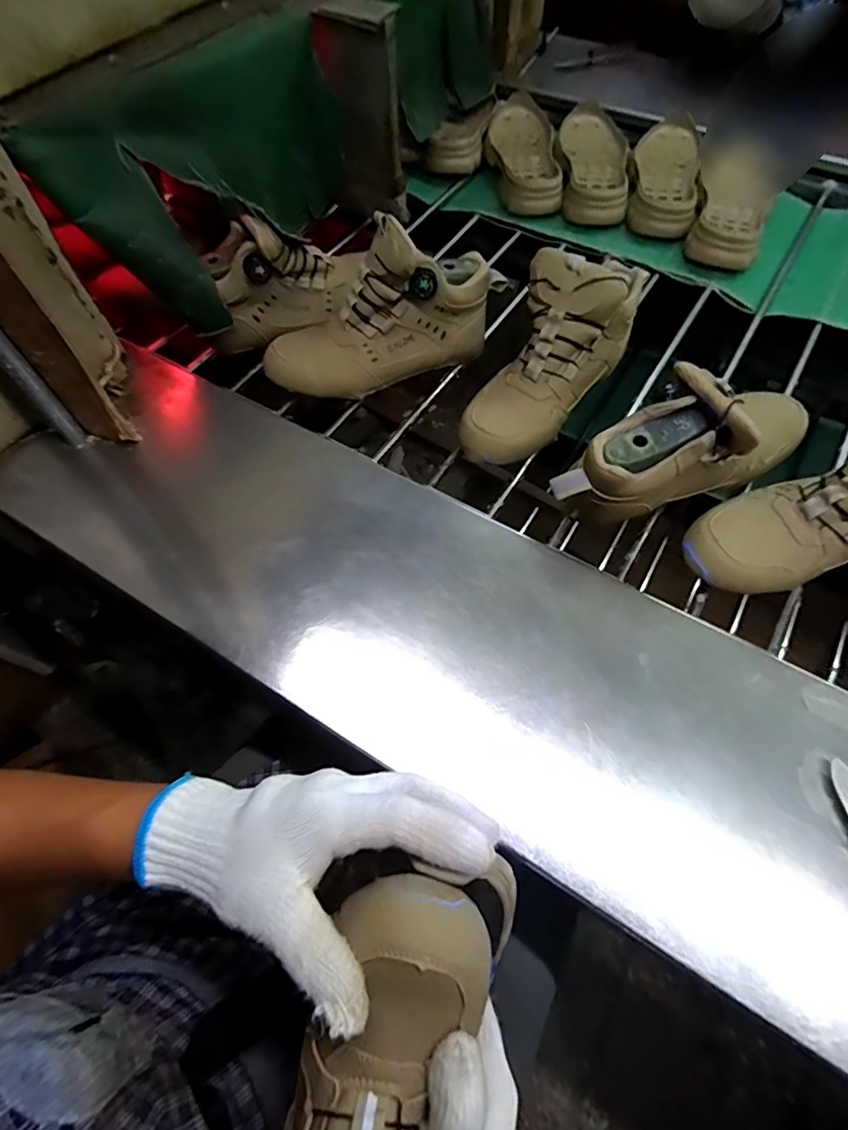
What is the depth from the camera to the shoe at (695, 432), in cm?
47.5
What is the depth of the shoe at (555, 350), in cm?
54.2
